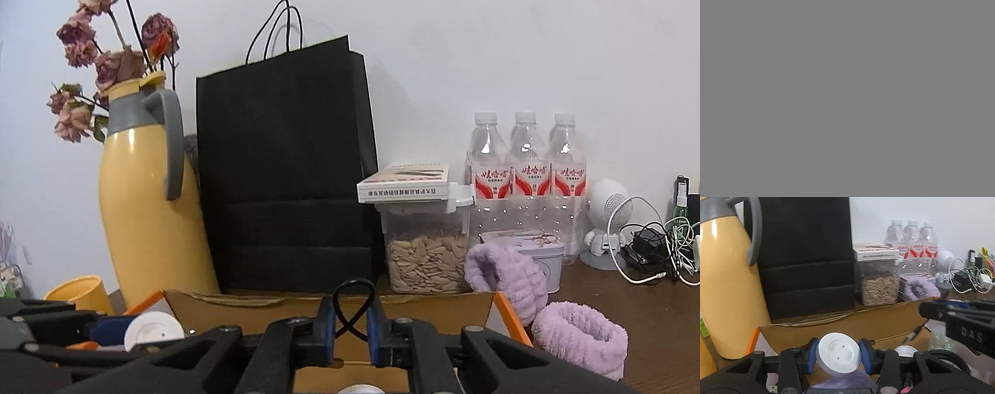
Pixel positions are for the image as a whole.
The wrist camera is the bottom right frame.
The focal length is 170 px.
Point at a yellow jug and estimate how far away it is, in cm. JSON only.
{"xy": [725, 284], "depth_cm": 22.5}
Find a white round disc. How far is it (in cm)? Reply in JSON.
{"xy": [838, 353], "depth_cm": 13.4}
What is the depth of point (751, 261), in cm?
24.5
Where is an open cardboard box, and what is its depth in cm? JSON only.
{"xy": [841, 328], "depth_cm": 27.3}
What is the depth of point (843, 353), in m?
0.135
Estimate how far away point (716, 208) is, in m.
0.195
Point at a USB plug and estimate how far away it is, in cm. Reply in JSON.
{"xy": [911, 336], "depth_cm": 30.3}
